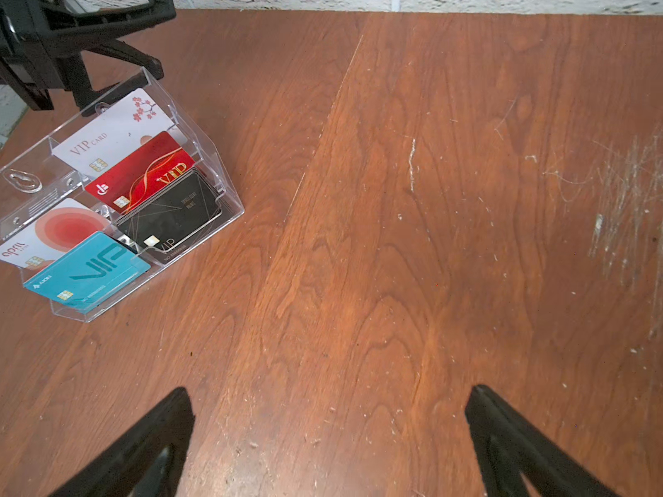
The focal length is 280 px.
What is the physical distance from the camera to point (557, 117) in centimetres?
23.9

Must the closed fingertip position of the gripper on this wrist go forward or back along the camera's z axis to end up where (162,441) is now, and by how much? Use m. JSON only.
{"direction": "back", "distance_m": 0.018}

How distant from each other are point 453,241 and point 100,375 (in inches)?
13.52

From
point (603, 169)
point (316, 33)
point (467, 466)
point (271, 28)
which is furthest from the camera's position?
point (271, 28)

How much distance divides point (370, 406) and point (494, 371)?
0.09 m

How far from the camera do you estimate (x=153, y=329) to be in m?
0.27

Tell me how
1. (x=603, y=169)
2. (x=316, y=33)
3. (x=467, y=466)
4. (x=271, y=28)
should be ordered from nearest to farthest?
(x=467, y=466), (x=603, y=169), (x=316, y=33), (x=271, y=28)

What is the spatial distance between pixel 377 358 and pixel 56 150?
0.979 feet

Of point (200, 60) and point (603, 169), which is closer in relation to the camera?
point (603, 169)

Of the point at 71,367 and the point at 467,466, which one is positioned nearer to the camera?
the point at 467,466

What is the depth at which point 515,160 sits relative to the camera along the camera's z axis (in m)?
0.24

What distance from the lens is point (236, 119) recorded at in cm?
32.8

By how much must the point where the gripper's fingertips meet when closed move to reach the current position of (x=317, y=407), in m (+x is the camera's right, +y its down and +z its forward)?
(-0.009, 0.064, 0.119)

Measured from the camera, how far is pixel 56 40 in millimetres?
147

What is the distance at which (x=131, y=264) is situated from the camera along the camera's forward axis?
27.2cm

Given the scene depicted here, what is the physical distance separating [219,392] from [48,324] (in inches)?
8.93

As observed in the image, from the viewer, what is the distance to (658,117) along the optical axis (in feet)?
0.72

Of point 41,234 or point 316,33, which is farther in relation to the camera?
point 316,33

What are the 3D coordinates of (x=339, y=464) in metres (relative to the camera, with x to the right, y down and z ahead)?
(0.006, 0.143, 0.200)

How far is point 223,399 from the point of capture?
23.3 cm

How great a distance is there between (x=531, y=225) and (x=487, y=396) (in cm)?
18.0

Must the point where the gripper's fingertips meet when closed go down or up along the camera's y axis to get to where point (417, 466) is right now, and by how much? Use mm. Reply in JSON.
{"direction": "down", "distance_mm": 88}

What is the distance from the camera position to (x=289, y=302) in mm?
246

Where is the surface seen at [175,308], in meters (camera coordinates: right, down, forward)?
(-0.151, 0.054, 0.270)

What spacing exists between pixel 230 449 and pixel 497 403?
0.698 feet

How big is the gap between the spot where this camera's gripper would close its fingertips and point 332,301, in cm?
14.2

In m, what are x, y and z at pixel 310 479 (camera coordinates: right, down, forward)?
(-0.015, 0.153, 0.201)
